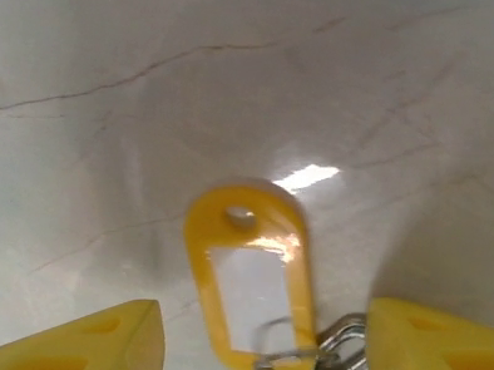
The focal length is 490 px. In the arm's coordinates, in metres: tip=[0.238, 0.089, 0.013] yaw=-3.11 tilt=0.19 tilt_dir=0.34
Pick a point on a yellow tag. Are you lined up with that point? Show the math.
Yellow tag: at (245, 231)
Spot straight below the gripper: (266, 306)
Gap right in the picture: about -0.003 m
Gap up in the picture: about 0.020 m
Picture right, in the arm's axes = (cos(yaw), sin(yaw)) = (cos(-3.11), sin(-3.11)) = (-1.000, -0.032)
Picture up, in the arm's axes = (-sin(yaw), cos(yaw)) = (0.032, -1.000)
Move = gap right * picture right + gap up * picture up = -0.003 * (-1.000, -0.032) + 0.020 * (0.032, -1.000) = (0.004, -0.020) m
Target = tip + move = (0.238, 0.089) + (0.004, -0.020) = (0.242, 0.069) m
Distance to move = sqrt(0.004^2 + (-0.020)^2) = 0.02040 m
Lined up (within 0.02 m)? 0.02040 >= 0.02, so no
